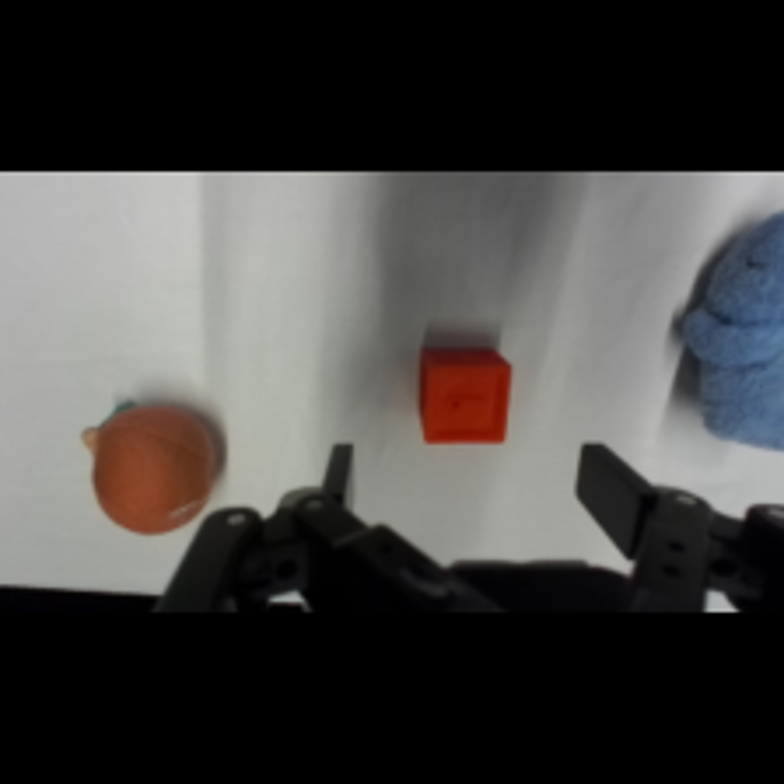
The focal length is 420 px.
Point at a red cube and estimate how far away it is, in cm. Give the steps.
Position in the image: (467, 393)
Edge pixels: (421, 397), (509, 397)
Size in pixels = 509 − 421 = 88 px
Real size ≈ 5.9 cm
Distance from the camera = focal length × real size ÷ size in pixels = 420 × 5.9 ÷ 88 = 28.2 cm
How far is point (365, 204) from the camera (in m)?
0.293
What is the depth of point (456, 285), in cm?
31.1
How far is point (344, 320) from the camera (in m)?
0.320
